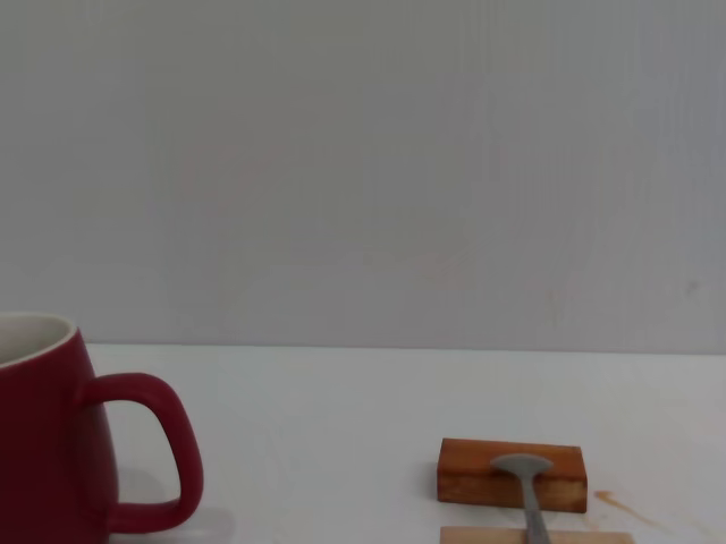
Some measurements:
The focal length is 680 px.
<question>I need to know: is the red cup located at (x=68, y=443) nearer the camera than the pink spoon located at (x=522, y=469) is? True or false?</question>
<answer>true</answer>
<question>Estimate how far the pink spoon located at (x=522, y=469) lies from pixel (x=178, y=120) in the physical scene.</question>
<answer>303 millimetres</answer>
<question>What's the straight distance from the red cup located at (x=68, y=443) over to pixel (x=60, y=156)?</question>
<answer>286 millimetres</answer>
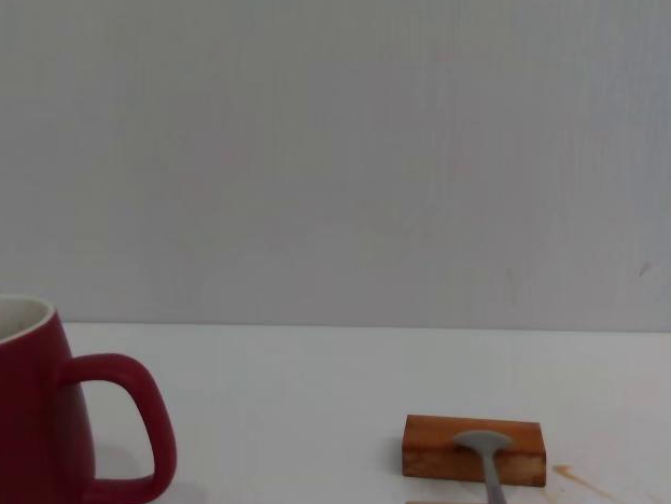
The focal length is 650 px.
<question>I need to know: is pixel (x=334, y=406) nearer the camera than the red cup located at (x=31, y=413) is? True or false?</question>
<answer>false</answer>
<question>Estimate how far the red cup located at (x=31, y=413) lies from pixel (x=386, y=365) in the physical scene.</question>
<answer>227 millimetres</answer>
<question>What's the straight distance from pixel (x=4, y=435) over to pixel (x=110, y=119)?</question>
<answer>280 millimetres</answer>
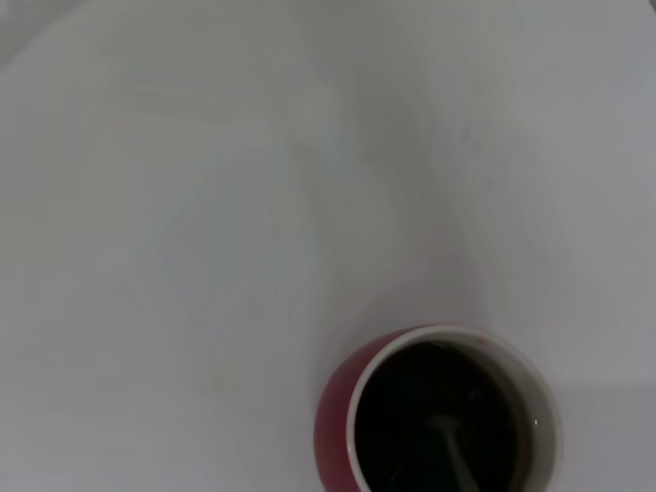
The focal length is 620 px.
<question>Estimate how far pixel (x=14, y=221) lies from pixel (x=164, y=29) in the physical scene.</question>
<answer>137 millimetres</answer>
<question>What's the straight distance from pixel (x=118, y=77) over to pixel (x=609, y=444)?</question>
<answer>324 millimetres</answer>
